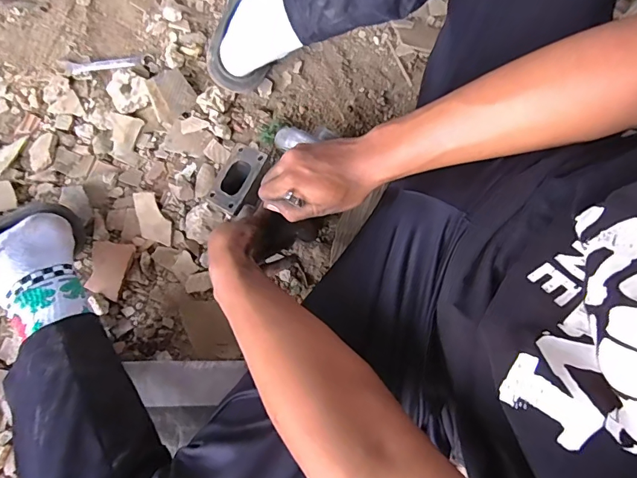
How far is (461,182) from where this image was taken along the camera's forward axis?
41.2 cm

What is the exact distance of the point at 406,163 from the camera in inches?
16.76

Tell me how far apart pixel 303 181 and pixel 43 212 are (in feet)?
1.25

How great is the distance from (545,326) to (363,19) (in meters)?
0.48

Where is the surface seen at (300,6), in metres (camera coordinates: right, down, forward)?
(-0.024, -0.311, 0.588)

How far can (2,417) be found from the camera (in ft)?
1.87

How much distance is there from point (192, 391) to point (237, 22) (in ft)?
1.71

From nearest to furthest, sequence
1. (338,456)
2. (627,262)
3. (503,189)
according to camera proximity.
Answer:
(627,262) → (338,456) → (503,189)

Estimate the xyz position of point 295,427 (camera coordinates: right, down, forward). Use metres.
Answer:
(-0.016, 0.131, 0.305)

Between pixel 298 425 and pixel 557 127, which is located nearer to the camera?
pixel 298 425

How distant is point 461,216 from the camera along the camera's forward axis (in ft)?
1.25

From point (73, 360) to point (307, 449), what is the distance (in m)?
0.31

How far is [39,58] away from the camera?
0.74 meters

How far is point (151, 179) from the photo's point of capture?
677 millimetres

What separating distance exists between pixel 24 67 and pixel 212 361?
0.59m

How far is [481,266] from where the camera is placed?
33.3 centimetres

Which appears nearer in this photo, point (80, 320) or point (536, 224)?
point (536, 224)

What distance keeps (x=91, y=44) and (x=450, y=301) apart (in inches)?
29.18

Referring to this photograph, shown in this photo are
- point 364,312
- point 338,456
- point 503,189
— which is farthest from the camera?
point 364,312

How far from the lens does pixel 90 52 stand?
74.2 centimetres

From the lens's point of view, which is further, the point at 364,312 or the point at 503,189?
the point at 364,312

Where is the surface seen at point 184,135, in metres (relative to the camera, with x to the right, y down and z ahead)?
(-0.211, -0.163, 0.691)

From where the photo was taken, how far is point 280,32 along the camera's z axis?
0.64 metres
